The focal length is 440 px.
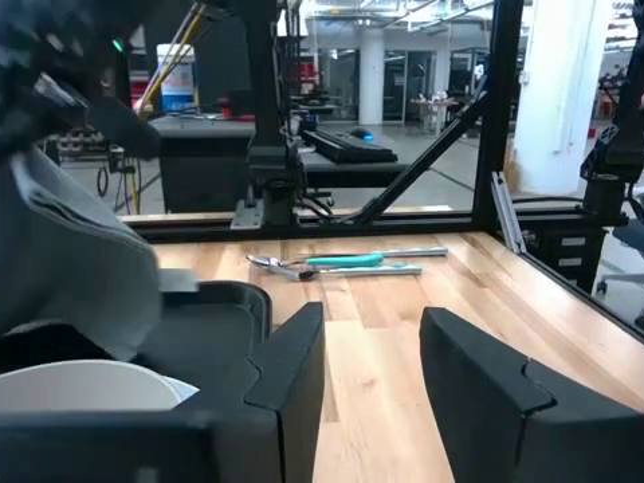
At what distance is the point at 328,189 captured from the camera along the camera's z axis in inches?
38.69

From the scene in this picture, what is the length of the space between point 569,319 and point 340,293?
262mm

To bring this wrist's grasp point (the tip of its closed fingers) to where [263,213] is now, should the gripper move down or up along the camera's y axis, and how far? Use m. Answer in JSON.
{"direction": "up", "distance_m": 0.065}

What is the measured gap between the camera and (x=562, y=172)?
3418mm

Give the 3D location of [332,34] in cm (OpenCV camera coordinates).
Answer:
(9.9, -200.2, 419.6)

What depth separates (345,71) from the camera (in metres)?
4.285

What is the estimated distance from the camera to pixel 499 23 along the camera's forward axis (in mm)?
626

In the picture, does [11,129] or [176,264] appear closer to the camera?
[11,129]

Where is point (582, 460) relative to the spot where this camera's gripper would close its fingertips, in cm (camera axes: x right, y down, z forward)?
(1.6, 0.4, -6.3)

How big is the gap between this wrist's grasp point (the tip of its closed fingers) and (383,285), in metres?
0.453

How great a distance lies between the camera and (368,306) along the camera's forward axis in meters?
0.506

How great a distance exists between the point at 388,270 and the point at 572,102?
3.394m

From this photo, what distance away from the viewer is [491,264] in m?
0.607

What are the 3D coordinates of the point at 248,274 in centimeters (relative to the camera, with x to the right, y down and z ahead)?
(-9.8, 4.5, 59.0)

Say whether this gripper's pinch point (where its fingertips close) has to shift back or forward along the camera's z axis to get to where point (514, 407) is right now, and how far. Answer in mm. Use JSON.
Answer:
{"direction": "back", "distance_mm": 49}

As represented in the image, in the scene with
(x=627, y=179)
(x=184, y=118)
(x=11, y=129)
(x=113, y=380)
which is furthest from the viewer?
(x=184, y=118)

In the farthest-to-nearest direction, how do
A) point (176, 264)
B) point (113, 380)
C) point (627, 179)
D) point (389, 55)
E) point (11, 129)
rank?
point (389, 55)
point (627, 179)
point (176, 264)
point (11, 129)
point (113, 380)

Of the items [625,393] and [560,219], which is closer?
[625,393]

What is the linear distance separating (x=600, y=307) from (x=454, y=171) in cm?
305.7

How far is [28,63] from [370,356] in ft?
1.207

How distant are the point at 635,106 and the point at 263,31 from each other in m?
0.590

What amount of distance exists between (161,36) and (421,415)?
1.334m

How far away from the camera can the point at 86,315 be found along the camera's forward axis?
391 mm

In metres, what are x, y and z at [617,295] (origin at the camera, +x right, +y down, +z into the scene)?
(1.447, 0.266, 2.064)

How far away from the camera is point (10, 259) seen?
13.50 inches

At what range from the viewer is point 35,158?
0.338 meters
